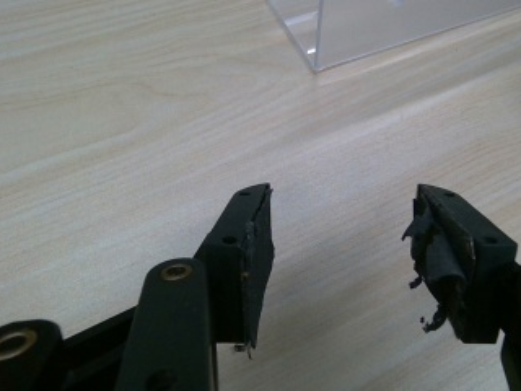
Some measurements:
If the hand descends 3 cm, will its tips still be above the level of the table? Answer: no
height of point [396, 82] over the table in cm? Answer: 0.0 cm
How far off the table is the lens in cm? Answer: 12.2 cm
